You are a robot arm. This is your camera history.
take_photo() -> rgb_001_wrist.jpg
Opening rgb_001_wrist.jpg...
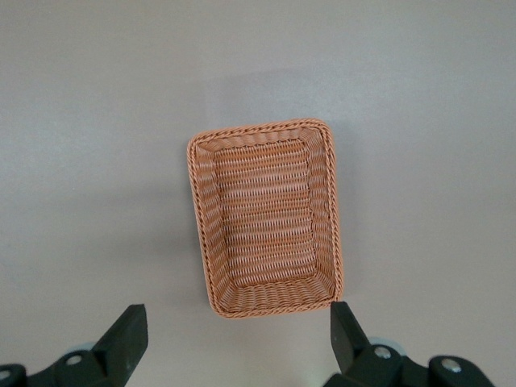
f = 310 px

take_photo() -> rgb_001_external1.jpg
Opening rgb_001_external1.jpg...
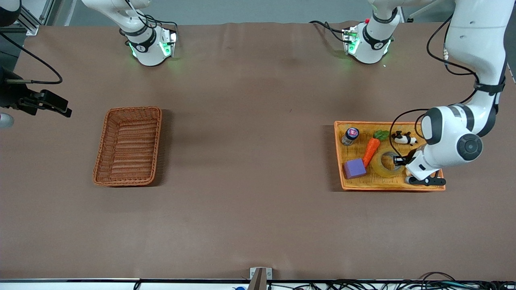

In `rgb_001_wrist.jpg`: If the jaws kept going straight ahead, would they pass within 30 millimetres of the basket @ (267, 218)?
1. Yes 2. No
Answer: 2
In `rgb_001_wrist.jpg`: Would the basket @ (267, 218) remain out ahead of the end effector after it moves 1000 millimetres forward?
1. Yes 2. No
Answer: 2
